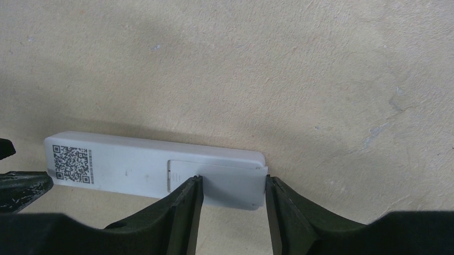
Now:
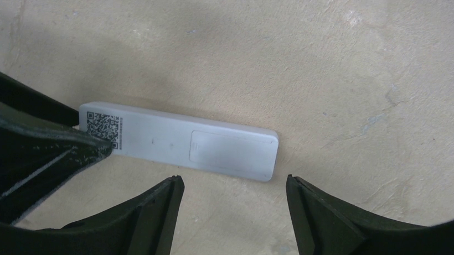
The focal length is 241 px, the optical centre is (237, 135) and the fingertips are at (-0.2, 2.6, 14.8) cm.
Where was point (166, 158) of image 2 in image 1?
[142, 190]
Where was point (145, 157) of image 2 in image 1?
[120, 190]
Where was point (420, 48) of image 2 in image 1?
[429, 41]
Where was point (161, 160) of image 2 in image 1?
[137, 193]
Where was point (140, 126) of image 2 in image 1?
[111, 158]
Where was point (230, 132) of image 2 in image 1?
[210, 159]
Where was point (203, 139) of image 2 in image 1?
[181, 168]
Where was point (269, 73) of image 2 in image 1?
[249, 87]
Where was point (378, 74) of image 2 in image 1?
[378, 77]
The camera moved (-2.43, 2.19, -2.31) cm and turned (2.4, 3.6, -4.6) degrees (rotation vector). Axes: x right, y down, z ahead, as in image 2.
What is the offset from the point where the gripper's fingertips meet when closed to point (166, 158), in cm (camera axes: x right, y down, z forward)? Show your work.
Same point in image 1: (142, 190)
Lens distortion: small
Without the rotation = (142, 190) rotated by (-2.4, -3.6, 4.6) degrees = (118, 194)
Parallax in x = 118 - 166 = -48 px
Pixels from centre = 118 - 237 = -119 px
Depth = (focal length × move right - pixels from centre × move ahead) / parallax = (241 × (-2.43) - (-119) × (-2.31)) / (-48) = (-585.63 - 274.89) / (-48) = -860.52 / (-48) = 17.9 cm
Right of the camera = (x - centre x) × depth / focal length = (166 - 237) × 17.9 / 241 = -5.3 cm
Down from the camera = (y - centre y) × depth / focal length = (158 - 135) × 17.9 / 241 = 1.7 cm
Offset = (right, down, depth) - fingertips = (-5.3, 1.7, 17.9) - (-0.2, 2.6, 14.8) = (-5.1, -0.9, 3.1) cm
Would closing now pinch that exact spot? no
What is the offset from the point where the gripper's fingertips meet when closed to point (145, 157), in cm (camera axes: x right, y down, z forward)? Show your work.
Same point in image 1: (120, 190)
Lens distortion: small
Without the rotation = (120, 190) rotated by (-2.4, -3.6, 4.6) degrees = (95, 192)
Parallax in x = 95 - 145 = -50 px
Pixels from centre = 95 - 237 = -142 px
Depth = (focal length × move right - pixels from centre × move ahead) / parallax = (241 × (-2.43) - (-142) × (-2.31)) / (-50) = (-585.63 - 328.02) / (-50) = -913.65 / (-50) = 18.3 cm
Right of the camera = (x - centre x) × depth / focal length = (145 - 237) × 18.3 / 241 = -7.0 cm
Down from the camera = (y - centre y) × depth / focal length = (157 - 135) × 18.3 / 241 = 1.7 cm
Offset = (right, down, depth) - fingertips = (-7.0, 1.7, 18.3) - (-0.2, 2.6, 14.8) = (-6.8, -0.9, 3.5) cm
Would closing now pinch that exact spot? no
